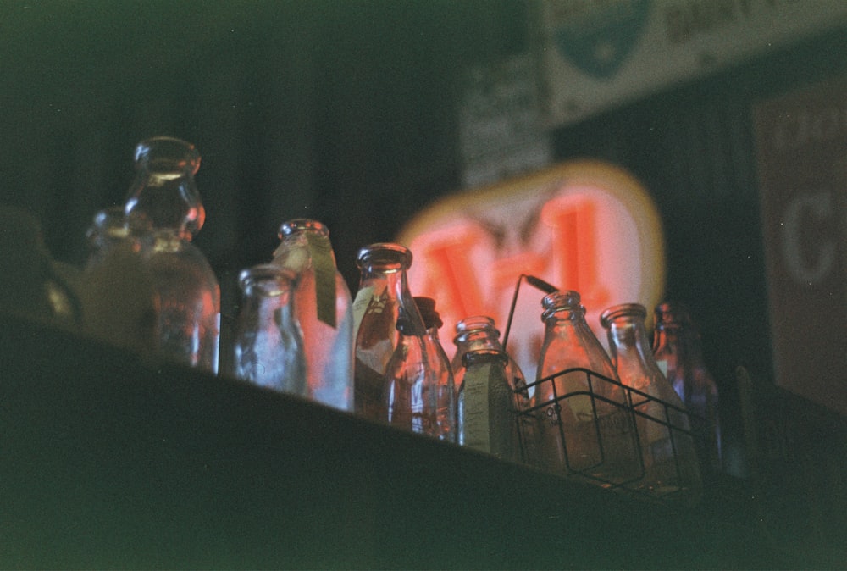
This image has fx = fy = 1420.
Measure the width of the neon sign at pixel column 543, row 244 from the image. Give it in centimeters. Something like 54.2 cm.
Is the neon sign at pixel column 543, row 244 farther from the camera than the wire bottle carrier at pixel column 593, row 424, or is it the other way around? the neon sign
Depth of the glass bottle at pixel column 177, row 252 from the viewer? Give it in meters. The depth is 1.255 m.
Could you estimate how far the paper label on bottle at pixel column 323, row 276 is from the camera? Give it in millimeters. 1342 mm.
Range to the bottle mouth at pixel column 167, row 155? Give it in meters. About 1.307 m.
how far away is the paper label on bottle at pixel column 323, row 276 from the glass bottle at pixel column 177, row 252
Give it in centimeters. Approximately 15.2 cm.
